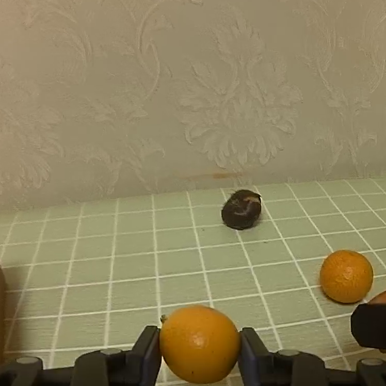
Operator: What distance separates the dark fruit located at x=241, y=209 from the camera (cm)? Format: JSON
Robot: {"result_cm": 34.8}
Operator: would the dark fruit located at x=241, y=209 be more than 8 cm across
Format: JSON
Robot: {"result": false}
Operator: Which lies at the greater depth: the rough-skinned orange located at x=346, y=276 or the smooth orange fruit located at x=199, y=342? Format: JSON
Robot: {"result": "rough-skinned orange"}
